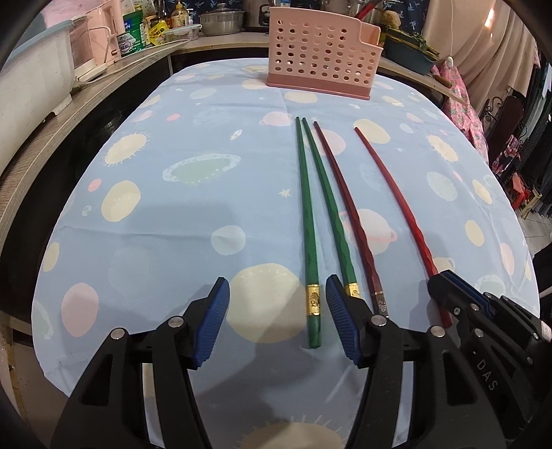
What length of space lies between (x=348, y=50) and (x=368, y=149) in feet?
0.60

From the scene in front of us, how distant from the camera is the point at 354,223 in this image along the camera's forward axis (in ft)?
0.52

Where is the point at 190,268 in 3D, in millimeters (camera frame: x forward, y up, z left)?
(133, -30, 58)

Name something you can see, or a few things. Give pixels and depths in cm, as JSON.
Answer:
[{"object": "pink holder", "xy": [321, 51], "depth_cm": 24.1}, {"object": "green chopstick", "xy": [308, 225], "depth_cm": 15.4}]

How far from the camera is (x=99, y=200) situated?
0.522 ft

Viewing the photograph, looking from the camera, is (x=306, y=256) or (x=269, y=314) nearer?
(x=269, y=314)

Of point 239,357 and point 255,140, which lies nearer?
point 239,357

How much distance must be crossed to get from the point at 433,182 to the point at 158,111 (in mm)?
388

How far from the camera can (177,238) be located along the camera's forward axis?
14.4cm

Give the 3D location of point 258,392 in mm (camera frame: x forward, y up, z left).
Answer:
(93, -96, 10)

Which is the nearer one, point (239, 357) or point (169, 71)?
point (239, 357)

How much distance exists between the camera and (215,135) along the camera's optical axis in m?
0.21

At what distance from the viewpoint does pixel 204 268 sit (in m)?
0.13

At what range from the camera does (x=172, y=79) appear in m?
0.34

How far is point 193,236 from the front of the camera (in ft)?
0.48

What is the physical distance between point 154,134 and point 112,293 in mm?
193

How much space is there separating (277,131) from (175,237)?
15.4 centimetres

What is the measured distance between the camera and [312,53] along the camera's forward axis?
0.24 meters
